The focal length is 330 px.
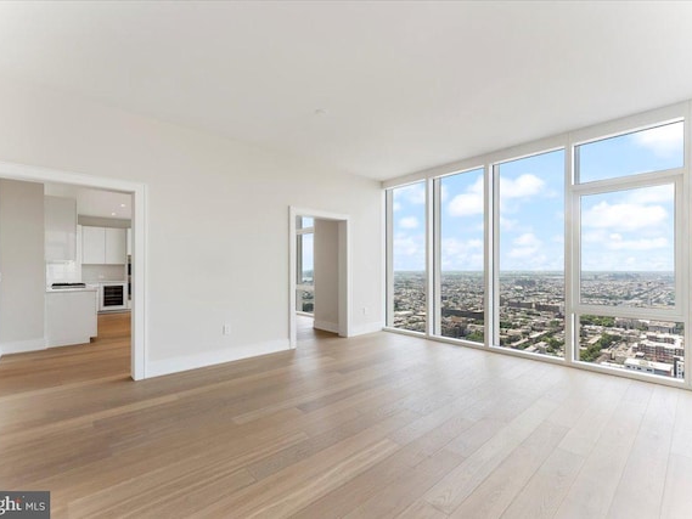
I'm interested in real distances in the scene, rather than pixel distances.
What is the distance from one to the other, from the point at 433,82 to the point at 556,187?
239 cm

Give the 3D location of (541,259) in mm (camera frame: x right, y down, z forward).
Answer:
(2543, 0, 4189)

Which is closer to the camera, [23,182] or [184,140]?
[184,140]

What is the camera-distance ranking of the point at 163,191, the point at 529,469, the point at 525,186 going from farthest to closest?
the point at 525,186 > the point at 163,191 > the point at 529,469

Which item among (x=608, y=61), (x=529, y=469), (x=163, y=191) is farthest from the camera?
(x=163, y=191)

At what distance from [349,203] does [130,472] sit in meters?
4.44

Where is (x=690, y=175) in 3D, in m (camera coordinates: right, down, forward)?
(3.37, -0.82, 3.12)

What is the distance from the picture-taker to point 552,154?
4135 mm

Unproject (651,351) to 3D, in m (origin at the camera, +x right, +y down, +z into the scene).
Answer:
(3.23, 0.98, 3.38)

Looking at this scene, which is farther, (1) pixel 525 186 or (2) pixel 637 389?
(1) pixel 525 186

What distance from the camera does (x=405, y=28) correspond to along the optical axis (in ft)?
7.14

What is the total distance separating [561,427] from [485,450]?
0.75 m

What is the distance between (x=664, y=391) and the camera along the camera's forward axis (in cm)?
305

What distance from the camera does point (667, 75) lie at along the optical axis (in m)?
2.69

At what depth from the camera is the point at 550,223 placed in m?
4.13

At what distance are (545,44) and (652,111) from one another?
198 centimetres

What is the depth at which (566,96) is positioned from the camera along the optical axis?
3.03 metres

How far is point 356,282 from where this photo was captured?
5723 millimetres

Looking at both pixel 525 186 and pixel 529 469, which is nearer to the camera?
pixel 529 469

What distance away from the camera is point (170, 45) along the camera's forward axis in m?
2.38

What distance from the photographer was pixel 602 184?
3.68m

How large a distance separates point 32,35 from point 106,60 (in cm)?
41

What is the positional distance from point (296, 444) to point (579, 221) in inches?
155
